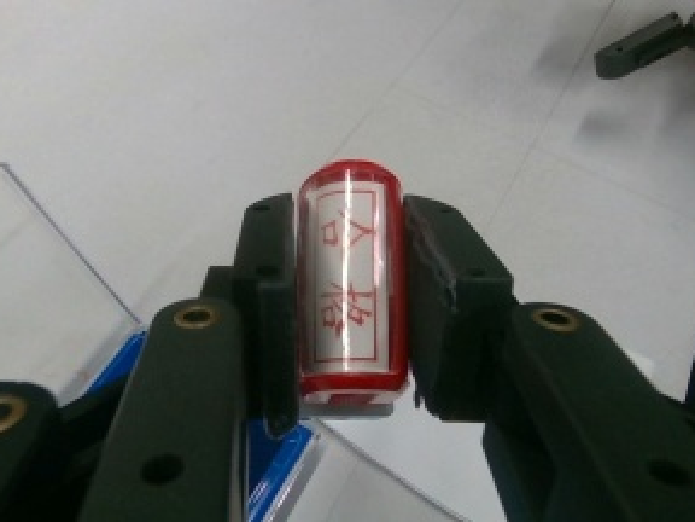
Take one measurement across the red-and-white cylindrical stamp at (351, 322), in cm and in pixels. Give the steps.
True span: about 5.1 cm
Edges: (349, 160), (353, 411)
Span in the image = sqrt((353 - 349)^2 + (411 - 160)^2) = 251 px
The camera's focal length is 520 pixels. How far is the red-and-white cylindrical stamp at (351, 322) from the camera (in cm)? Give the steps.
Distance from the camera = focal length * true span / span in the image = 520 * 5.1 / 251 = 10.6 cm
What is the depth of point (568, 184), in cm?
28.6
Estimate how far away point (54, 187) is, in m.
0.269
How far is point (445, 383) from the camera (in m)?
0.089
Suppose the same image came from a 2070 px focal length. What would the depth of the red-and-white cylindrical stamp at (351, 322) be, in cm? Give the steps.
Distance from the camera = focal length * true span / span in the image = 2070 * 5.1 / 251 = 42.1 cm
